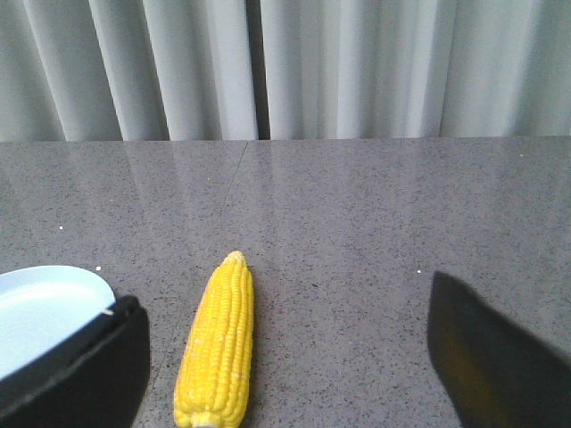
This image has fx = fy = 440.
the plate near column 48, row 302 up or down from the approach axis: down
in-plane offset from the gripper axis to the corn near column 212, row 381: left by 5.1 centimetres, down by 14.4 centimetres
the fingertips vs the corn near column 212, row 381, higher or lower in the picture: higher
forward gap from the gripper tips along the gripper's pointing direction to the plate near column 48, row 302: 26.6 centimetres
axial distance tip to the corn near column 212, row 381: 13.7 centimetres
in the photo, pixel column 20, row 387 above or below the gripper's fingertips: below
